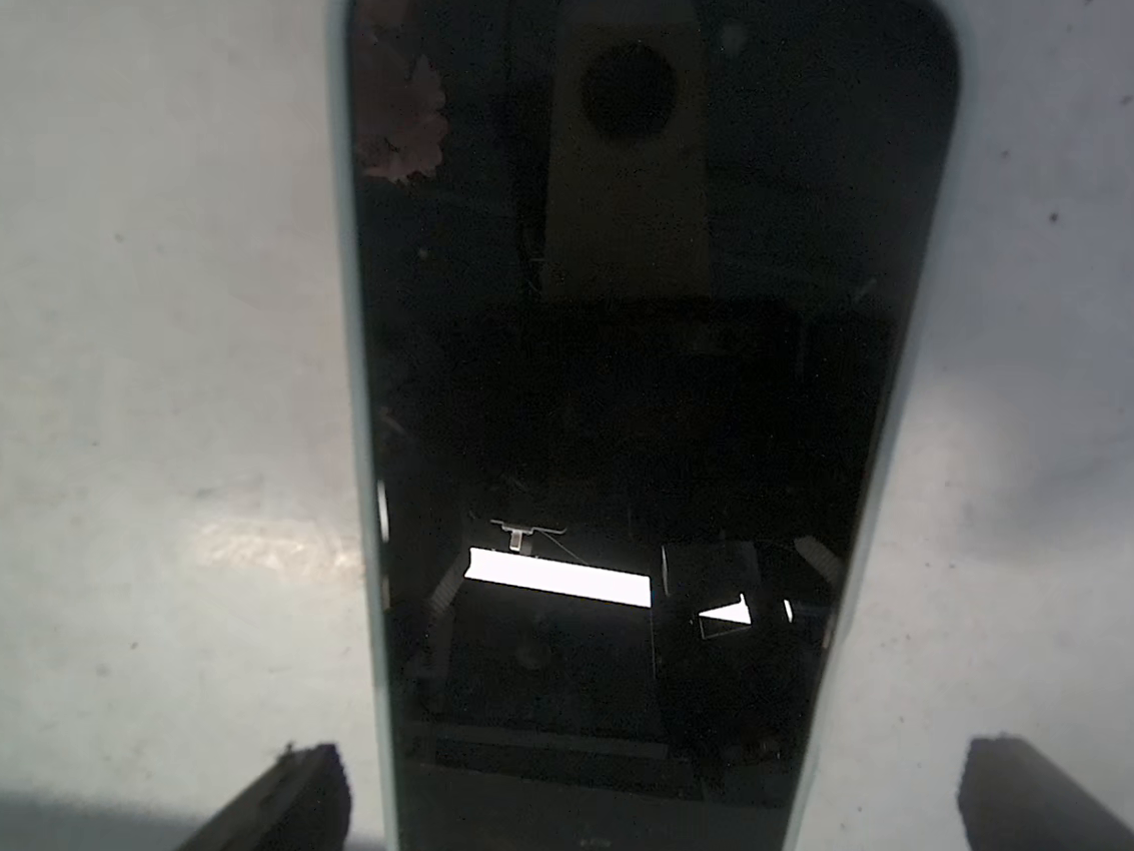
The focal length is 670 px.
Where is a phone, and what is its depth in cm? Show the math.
Location: (560, 314)
Edge pixels: (357, 408), (887, 429)
Size in pixels = √((887 - 357)² + (429 - 408)²) = 530 px
True size ≈ 7.6 cm
Distance = focal length × true size / size in pixels = 670 × 7.6 / 530 = 9.6 cm
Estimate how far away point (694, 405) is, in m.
0.096
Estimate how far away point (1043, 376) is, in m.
0.102
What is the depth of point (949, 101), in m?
0.084
